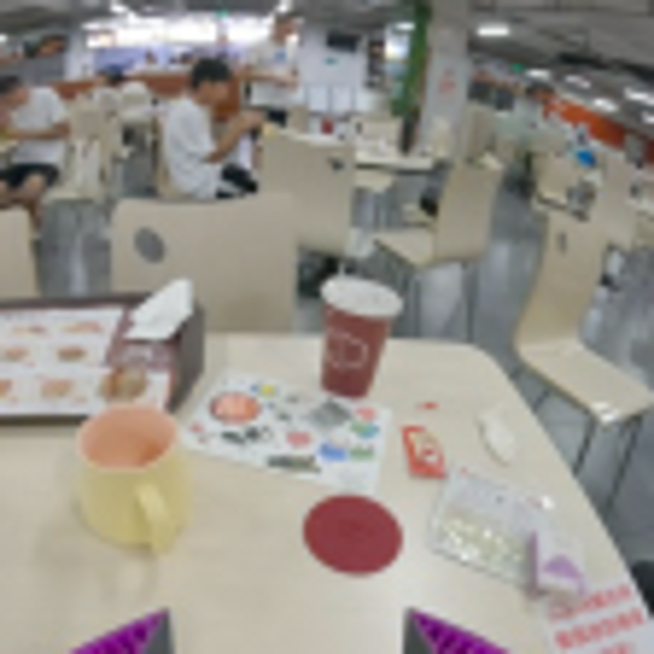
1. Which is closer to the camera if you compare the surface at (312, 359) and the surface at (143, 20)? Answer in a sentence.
Pretty sure it's the surface at (312, 359).
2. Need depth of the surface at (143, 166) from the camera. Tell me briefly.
4.67 metres, roughly.
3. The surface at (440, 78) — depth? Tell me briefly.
6.43 metres or so.
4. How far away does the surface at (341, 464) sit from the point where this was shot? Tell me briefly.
0.50 metres or so.
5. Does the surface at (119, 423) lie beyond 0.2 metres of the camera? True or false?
true
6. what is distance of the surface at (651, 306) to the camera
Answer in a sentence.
It's about 3.89 metres away.
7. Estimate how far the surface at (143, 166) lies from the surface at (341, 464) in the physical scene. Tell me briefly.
Around 4.87 metres.
